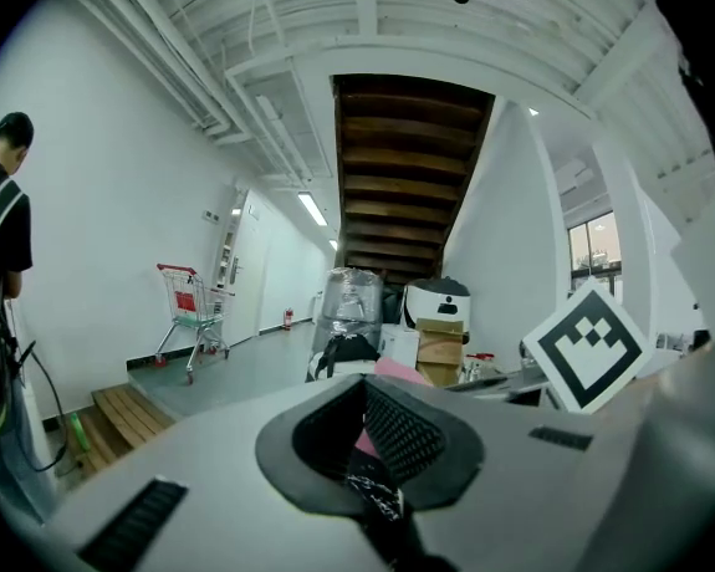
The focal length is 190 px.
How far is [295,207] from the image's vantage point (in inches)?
136.02

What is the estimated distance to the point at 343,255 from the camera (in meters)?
2.497

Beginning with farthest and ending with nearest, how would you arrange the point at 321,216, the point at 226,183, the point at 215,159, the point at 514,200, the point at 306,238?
the point at 306,238
the point at 321,216
the point at 226,183
the point at 215,159
the point at 514,200

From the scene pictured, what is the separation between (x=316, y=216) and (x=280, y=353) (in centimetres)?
238.6

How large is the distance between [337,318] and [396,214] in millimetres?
1250

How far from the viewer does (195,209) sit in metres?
1.449

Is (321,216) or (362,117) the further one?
(321,216)

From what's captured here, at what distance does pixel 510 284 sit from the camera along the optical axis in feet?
3.454

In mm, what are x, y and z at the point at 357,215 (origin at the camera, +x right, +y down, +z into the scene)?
(-3, -803, 2059)

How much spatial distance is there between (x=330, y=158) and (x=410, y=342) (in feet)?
6.640

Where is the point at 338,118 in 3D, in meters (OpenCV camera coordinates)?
(-0.162, -1.360, 1.216)

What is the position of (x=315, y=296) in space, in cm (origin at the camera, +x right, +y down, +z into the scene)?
(-105.2, 26.4, 460.2)

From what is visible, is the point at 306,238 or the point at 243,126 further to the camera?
the point at 306,238

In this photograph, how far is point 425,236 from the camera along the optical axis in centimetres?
208.4

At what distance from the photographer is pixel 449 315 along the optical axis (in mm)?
1350

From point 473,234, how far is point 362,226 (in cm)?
122.2

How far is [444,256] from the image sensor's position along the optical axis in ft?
8.102

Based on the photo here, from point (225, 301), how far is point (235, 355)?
63.2 cm

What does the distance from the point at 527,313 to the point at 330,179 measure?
2.711m

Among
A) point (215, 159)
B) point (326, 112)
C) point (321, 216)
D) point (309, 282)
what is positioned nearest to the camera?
point (326, 112)

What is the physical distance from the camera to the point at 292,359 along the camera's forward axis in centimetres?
219.5

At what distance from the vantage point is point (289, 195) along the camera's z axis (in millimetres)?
3098
